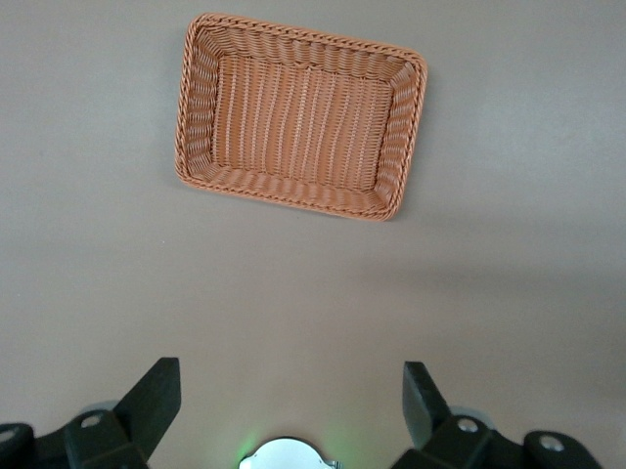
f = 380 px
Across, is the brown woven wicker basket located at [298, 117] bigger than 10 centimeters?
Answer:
yes
